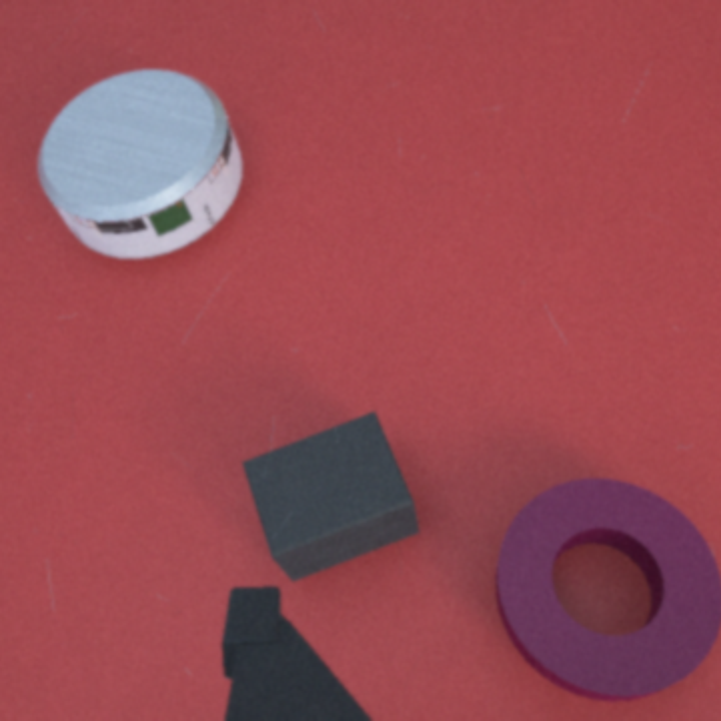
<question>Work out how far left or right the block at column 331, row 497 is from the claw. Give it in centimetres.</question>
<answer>right 4.5</answer>
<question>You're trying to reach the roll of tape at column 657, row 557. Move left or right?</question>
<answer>right</answer>
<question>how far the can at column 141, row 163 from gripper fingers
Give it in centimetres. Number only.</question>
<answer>23.8</answer>
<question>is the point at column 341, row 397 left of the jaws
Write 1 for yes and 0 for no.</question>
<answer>0</answer>
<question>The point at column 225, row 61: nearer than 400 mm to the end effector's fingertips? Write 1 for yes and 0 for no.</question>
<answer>1</answer>
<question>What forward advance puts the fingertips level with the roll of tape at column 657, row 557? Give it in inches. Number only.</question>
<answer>3.9</answer>
